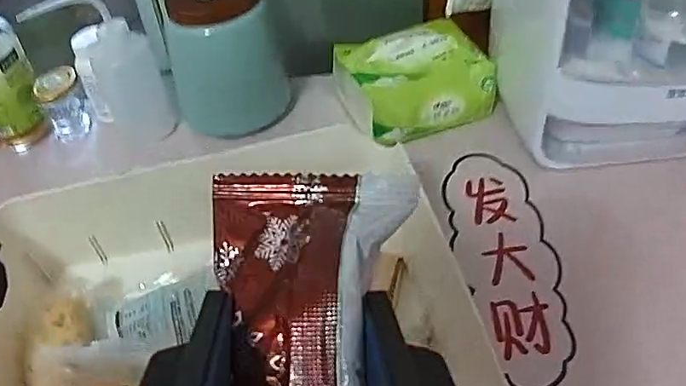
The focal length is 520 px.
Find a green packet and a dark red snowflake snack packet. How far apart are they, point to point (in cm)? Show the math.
Green packet: pixel (409, 85), depth ≈ 43.2 cm
Dark red snowflake snack packet: pixel (295, 243), depth ≈ 11.7 cm
Gap in the image plane ≈ 13.1 cm
Depth gap = 43.2 - 11.7 = 31.5 cm
Distance = √(gap in the image plane² + depth gap²) = √(13.1² + 31.5²) = 34.1 cm
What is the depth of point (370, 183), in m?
0.121
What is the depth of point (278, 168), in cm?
37.7
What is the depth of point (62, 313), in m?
0.341
